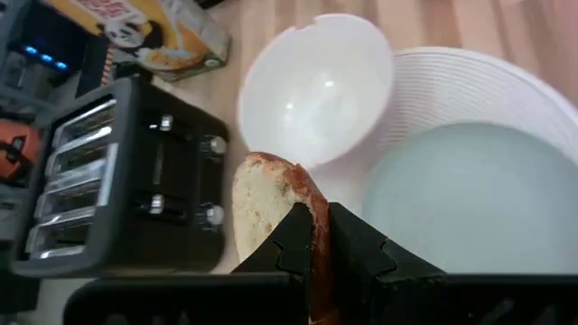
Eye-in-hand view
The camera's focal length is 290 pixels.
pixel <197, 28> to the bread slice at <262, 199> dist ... 44.3 cm
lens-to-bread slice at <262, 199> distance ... 11.4 cm
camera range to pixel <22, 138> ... 253.6 cm
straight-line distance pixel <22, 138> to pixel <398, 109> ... 331.9 cm
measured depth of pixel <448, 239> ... 28.0 cm
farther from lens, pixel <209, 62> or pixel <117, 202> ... pixel <209, 62>
